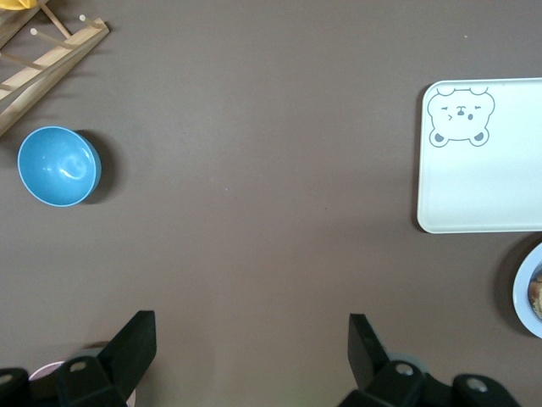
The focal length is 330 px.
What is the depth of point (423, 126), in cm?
57.4
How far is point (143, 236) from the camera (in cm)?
62.0
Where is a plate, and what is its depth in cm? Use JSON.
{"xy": [528, 271], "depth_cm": 58.7}
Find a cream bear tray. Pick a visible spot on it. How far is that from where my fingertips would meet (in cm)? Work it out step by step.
Where the fingertips would meet: pixel (253, 331), depth ≈ 16.4 cm
Cream bear tray: pixel (480, 146), depth ≈ 57.7 cm
Forward = object depth - fingertip depth = 57.7 - 16.4 = 41.3 cm
Right of the fingertips ≈ 37.7 cm
Down from the fingertips ≈ -17.0 cm
Straight-line distance = sqrt(forward^2 + right^2 + down^2) = sqrt(41.3^2 + 37.7^2 + (-17.0)^2) = 58.4 cm
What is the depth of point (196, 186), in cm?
60.2
